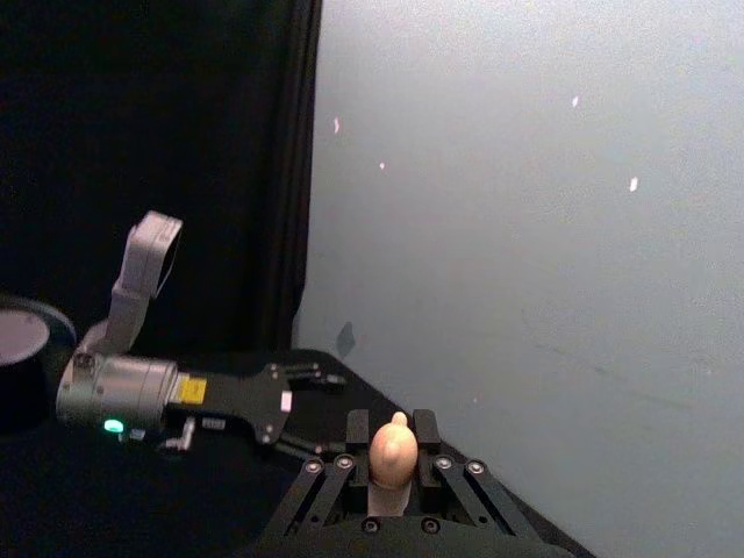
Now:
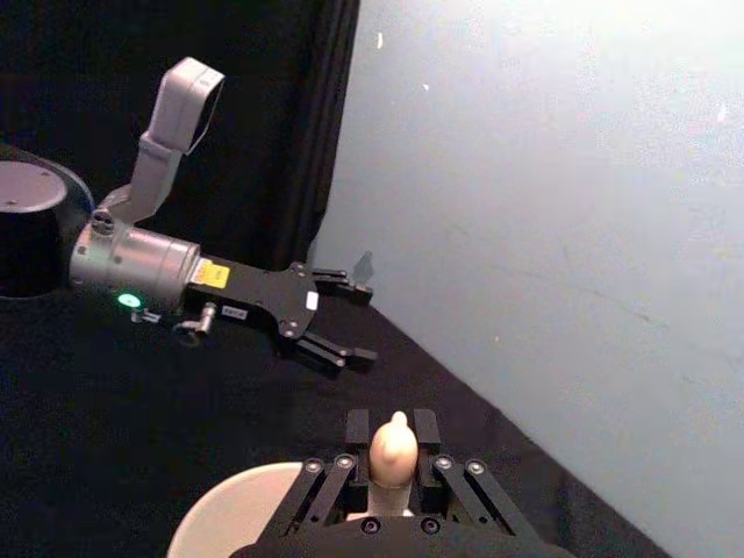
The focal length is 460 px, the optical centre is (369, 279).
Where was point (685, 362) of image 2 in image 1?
[643, 413]
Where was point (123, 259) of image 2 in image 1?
[105, 390]
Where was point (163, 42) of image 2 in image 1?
[136, 150]
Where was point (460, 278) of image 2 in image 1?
[435, 344]
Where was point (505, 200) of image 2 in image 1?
[465, 268]
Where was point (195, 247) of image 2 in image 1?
[173, 365]
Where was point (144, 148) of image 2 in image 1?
[116, 297]
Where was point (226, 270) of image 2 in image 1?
[202, 383]
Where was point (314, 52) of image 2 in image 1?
[278, 140]
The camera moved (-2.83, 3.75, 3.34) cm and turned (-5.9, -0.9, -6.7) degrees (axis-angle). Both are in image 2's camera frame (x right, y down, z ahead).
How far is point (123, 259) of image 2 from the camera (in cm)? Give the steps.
Same point in image 1: (105, 390)
Lens distortion: small
With the camera's turn undone = (105, 390) rotated by (5.9, 0.9, 6.7) degrees = (110, 310)
Disparity in y = 310 - 259 = 51 px
Pixels from centre = 310 - 279 = 31 px
Depth = (focal length * move down - pixels from centre * move ahead) / disparity = (460 * 3.75 - 31 * 3.34) / 51 = (1725 - 103.54) / 51 = 1621.46 / 51 = 31.8 cm
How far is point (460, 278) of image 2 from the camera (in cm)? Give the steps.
Same point in image 1: (435, 344)
Lens distortion: small
With the camera's turn undone = (435, 344) rotated by (5.9, 0.9, 6.7) degrees = (436, 304)
Disparity in y = 304 - 278 = 26 px
Pixels from centre = 304 - 279 = 25 px
Depth = (focal length * move down - pixels from centre * move ahead) / disparity = (460 * 3.75 - 25 * 3.34) / 26 = (1725 - 83.5) / 26 = 1641.5 / 26 = 63.1 cm
